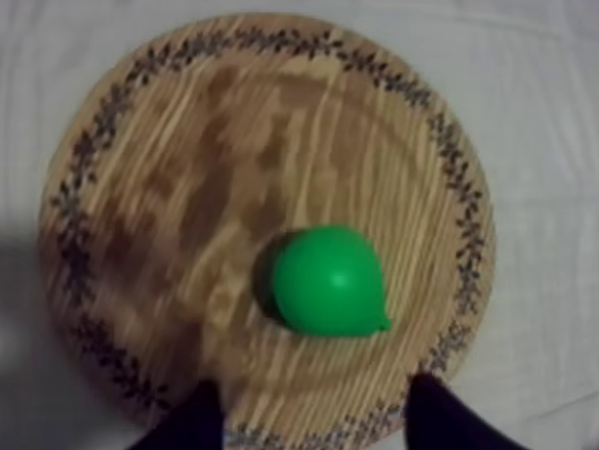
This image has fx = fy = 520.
### From the camera's point of view, is point (73, 173) more than 10 centimeters away? Answer yes or no.
Yes.

### how far apart point (227, 270) and point (277, 148)
9.1 centimeters.

### I need to know which is nearer the camera, point (32, 96) or point (365, 17).
Point (32, 96).

### Between point (502, 27) and point (245, 44), what's closest to the camera?
Point (245, 44).

### Report the depth value at point (277, 148).
35.4 centimeters.

### how far point (365, 17) from point (73, 173)
25.0 centimeters.

